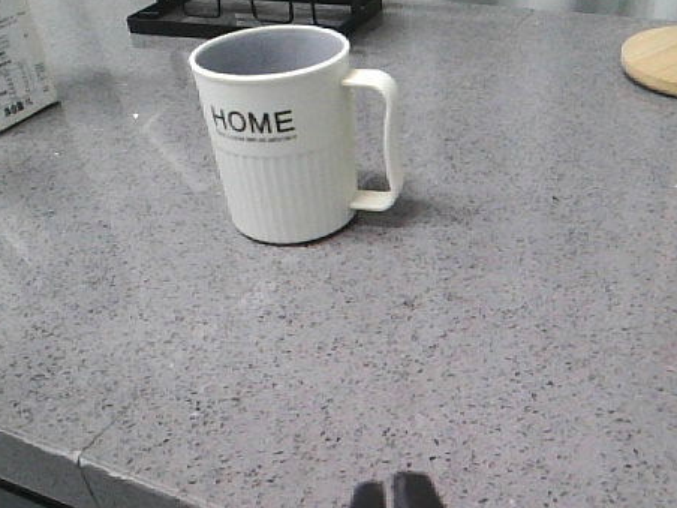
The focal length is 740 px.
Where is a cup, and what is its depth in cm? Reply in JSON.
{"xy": [276, 83], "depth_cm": 35.2}
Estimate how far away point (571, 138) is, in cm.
50.6
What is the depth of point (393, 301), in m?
0.372
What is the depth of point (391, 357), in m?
0.338
